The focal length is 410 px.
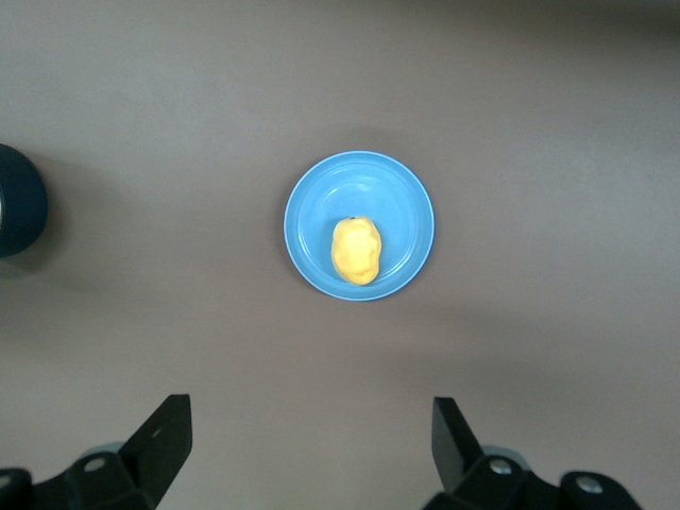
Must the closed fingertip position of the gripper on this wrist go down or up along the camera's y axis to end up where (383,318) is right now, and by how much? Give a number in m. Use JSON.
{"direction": "down", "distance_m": 0.028}

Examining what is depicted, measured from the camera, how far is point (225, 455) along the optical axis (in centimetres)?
62.1

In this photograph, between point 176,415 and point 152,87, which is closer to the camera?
point 176,415

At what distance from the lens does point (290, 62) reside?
21.14 inches

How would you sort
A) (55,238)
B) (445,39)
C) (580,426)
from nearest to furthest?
(445,39) → (55,238) → (580,426)

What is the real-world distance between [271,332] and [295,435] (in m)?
0.165

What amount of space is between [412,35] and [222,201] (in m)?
0.334

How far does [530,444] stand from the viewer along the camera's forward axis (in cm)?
61.5

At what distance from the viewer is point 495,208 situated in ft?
1.850

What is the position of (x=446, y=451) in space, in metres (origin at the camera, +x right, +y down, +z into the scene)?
(0.033, 0.061, 0.128)

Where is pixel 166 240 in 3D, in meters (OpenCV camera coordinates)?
(-0.247, -0.022, 0.573)

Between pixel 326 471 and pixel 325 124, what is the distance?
509mm

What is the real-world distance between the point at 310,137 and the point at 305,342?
287 mm

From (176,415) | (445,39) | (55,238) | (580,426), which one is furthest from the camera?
(580,426)

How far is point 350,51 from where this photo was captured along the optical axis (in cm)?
53.5

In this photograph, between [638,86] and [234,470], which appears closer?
[638,86]

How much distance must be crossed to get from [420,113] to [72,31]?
468 mm

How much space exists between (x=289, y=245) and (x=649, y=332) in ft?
1.742

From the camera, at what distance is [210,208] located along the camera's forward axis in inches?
22.30

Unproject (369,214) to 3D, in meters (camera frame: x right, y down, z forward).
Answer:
(0.036, -0.058, 0.560)

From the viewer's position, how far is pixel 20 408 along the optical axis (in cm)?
61.1

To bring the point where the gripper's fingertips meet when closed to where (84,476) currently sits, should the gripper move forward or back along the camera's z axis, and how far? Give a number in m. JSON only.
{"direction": "back", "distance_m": 0.063}

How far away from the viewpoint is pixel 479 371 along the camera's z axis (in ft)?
1.964

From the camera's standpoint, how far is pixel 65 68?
54.0 centimetres

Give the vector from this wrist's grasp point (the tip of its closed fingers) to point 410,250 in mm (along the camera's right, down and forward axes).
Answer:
(103, -69, 395)

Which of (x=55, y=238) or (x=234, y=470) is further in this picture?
(x=234, y=470)

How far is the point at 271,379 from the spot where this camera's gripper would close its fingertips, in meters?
0.465
